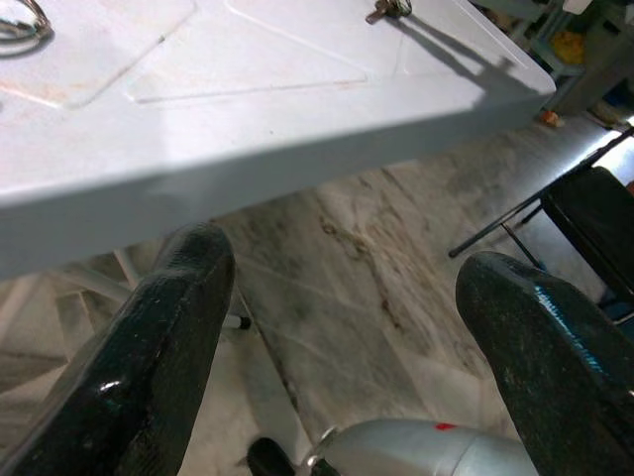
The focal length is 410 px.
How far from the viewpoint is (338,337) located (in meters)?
0.972

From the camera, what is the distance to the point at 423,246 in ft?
4.212

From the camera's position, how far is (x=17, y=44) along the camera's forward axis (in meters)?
0.147

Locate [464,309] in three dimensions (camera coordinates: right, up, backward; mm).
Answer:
(35, -17, -100)

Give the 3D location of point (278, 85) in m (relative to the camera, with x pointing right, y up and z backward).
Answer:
(-0.023, 0.076, -0.198)

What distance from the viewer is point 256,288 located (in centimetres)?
95.3

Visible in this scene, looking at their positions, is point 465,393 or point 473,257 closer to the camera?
point 473,257

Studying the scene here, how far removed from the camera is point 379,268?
1.154 meters

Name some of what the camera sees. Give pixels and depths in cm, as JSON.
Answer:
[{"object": "marble floor", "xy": [376, 298], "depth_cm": 108.9}]

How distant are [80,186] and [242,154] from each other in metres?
0.060

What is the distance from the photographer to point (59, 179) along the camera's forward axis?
126mm

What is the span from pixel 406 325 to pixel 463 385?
0.208 meters

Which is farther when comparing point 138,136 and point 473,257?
point 138,136

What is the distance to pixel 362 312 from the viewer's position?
104.2 cm

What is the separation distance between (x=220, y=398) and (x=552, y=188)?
1.013 meters

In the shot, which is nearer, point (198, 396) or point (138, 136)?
point (198, 396)

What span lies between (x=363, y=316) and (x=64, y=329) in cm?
65.4

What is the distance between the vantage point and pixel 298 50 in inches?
8.77
